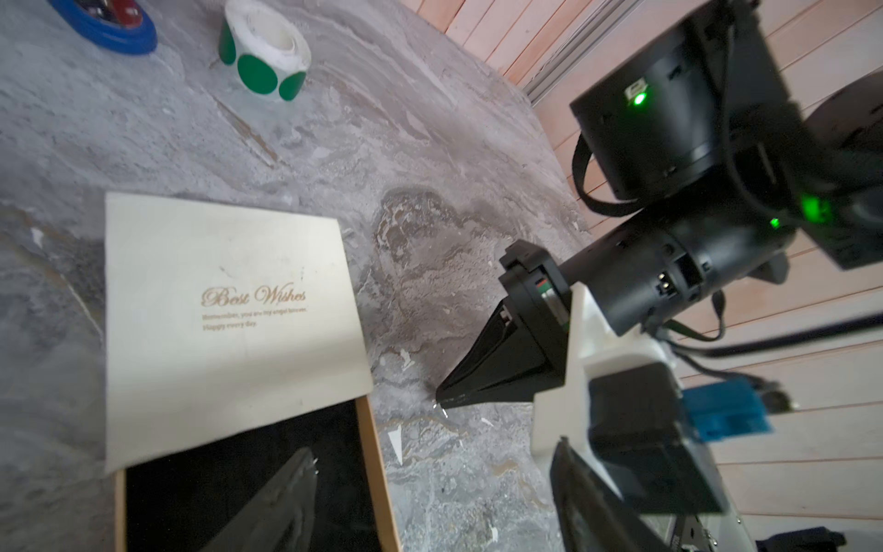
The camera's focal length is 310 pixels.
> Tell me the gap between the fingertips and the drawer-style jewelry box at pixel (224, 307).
96 mm
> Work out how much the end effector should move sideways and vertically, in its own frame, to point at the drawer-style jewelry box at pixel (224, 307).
left 82 mm; up 25 mm
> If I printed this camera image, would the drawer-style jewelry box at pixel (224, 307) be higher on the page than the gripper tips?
yes
